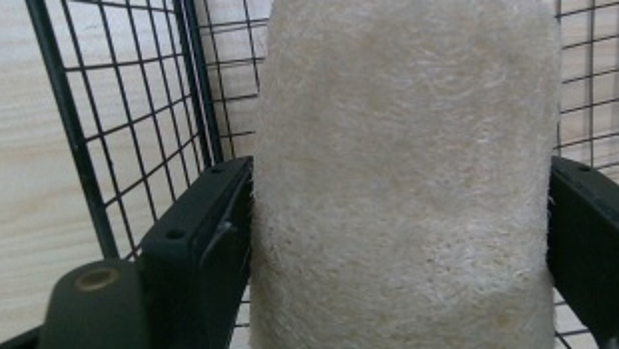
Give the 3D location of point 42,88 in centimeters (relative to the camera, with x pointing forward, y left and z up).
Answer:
(16.2, 9.4, 3.1)

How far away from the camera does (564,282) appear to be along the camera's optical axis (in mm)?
80

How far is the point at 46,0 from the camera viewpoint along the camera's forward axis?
153 mm

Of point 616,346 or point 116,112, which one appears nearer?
point 616,346

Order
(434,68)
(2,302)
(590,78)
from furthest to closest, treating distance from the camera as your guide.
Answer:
(2,302) > (590,78) > (434,68)

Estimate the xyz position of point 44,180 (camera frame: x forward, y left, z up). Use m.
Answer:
(0.172, 0.098, -0.002)

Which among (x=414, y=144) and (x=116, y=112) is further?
(x=116, y=112)

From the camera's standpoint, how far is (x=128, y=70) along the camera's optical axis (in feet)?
0.526

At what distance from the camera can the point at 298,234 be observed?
2.98 inches

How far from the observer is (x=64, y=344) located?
5.5 cm

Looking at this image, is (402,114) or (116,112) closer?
(402,114)

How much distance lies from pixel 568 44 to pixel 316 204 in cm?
13.8

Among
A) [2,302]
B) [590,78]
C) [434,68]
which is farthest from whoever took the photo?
[2,302]

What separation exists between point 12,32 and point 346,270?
151mm

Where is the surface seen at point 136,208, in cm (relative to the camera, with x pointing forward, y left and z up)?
(17.6, 6.6, -1.3)

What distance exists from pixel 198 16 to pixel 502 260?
0.423 ft

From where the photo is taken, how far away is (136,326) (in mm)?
58

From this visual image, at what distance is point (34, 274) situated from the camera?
185 millimetres

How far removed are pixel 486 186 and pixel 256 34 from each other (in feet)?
0.364

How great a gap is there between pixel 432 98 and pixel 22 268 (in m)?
0.183

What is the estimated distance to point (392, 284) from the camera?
0.233ft

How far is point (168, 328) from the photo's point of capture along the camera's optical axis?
0.070 metres

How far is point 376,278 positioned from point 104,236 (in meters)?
0.054
